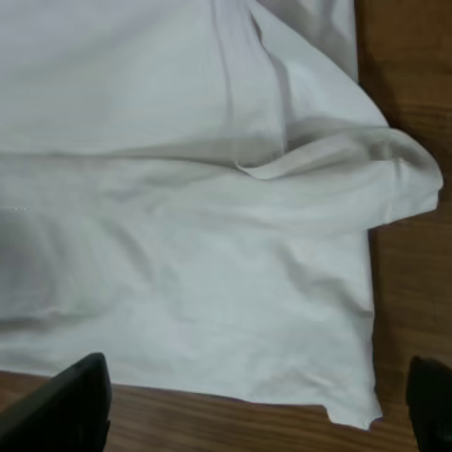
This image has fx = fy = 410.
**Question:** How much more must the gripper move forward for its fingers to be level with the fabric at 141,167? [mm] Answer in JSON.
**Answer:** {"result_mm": 166}

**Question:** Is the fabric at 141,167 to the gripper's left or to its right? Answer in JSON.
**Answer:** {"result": "left"}

